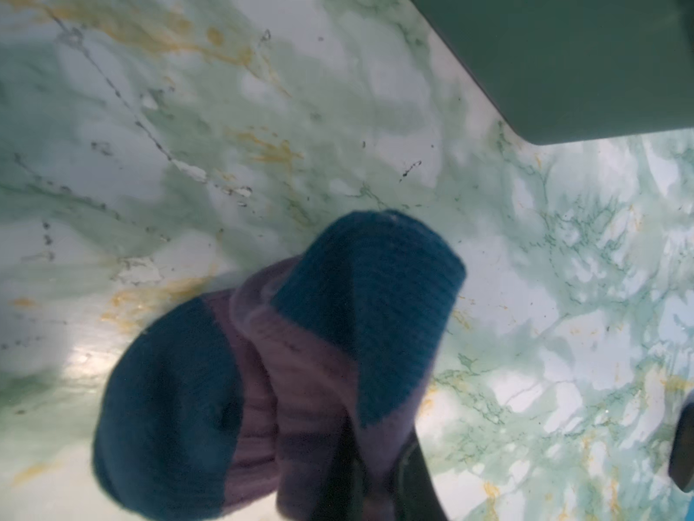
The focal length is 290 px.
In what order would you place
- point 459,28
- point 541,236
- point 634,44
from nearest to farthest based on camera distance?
point 634,44 → point 459,28 → point 541,236

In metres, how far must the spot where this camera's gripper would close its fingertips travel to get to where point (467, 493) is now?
0.140

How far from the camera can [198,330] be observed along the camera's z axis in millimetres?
102

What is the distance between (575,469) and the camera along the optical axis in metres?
0.225

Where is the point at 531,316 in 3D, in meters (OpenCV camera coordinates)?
(0.119, 0.034, 0.180)

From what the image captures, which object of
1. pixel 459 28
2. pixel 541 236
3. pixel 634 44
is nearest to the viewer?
pixel 634 44

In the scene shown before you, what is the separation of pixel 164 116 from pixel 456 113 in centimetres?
12.3

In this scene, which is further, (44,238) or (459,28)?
(459,28)

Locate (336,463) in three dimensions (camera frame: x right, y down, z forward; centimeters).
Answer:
(-0.2, 4.4, 6.9)

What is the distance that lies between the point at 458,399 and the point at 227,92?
0.179 metres

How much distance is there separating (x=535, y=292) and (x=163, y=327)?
19.6 cm

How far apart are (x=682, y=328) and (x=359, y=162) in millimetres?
386

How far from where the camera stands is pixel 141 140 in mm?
98

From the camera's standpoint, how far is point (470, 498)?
0.181 meters

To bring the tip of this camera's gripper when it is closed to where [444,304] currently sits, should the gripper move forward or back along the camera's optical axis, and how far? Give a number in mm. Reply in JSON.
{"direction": "back", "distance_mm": 35}

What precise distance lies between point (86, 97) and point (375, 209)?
0.333 feet

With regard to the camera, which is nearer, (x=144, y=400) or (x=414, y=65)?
(x=144, y=400)

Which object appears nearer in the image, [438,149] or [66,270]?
[66,270]

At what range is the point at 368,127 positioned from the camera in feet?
0.407

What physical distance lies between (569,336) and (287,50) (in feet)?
0.780

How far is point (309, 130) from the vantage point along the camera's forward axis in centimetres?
11.6

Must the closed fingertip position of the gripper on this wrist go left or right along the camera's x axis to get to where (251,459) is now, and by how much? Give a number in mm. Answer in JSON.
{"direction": "left", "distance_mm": 42}

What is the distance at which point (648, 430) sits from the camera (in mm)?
270

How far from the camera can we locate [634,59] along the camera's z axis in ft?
0.282

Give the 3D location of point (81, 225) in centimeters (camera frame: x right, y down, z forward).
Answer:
(-8.1, -1.0, 9.6)

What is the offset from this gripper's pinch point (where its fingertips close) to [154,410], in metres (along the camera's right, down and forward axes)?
(-0.066, -0.005, 0.001)

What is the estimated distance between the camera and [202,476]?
105mm
